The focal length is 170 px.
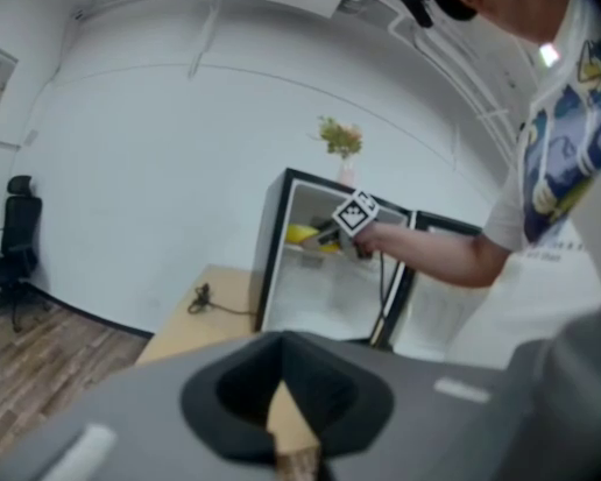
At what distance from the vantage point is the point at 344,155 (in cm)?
61.4

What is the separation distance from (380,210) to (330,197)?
6.14 inches

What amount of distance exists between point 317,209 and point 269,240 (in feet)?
0.96

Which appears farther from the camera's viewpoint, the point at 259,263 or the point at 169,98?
the point at 169,98

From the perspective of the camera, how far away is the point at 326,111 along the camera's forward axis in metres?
1.15

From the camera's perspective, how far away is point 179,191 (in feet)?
3.08

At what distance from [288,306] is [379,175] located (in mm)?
1223

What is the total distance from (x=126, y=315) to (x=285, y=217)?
5.034ft

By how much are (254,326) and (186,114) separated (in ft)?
4.35

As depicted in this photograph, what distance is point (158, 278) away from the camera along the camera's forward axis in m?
0.96

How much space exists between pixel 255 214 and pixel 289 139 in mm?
563

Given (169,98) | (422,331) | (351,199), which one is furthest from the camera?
(169,98)

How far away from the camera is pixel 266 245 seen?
44.1 centimetres

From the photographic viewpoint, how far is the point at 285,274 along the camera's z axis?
63.5 cm

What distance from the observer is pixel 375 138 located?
4.204 feet

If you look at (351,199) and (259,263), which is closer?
(351,199)

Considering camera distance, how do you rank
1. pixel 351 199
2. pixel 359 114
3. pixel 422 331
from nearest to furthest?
pixel 351 199 < pixel 422 331 < pixel 359 114

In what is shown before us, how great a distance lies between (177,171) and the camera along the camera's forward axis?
0.92m

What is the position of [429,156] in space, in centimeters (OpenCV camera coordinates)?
(129.5, -82.8, 148.6)

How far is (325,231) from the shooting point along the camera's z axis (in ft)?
1.40

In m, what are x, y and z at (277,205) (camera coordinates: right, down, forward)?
(-0.051, -0.080, 0.390)

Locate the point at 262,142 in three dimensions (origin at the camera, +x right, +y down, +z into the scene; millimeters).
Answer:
(-234, -642, 1043)
